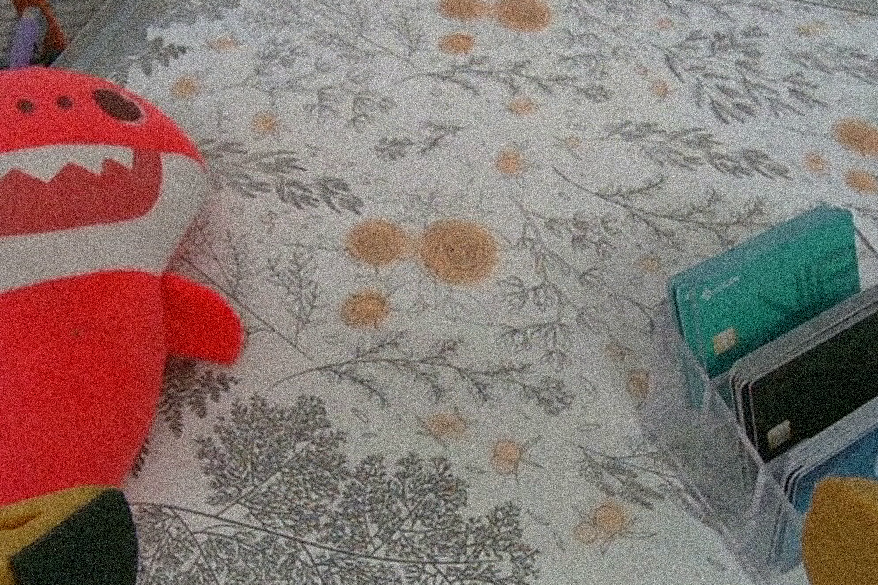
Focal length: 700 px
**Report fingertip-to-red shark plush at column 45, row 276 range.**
8.4 in.

